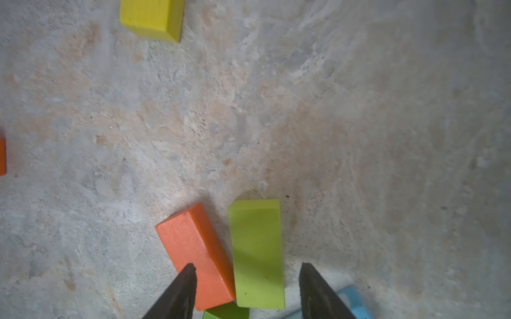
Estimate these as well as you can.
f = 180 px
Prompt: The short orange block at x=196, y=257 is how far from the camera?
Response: Approx. 114 millimetres

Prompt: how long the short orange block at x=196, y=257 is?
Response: Approx. 63 millimetres

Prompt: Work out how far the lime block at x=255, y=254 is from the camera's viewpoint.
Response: Approx. 107 millimetres

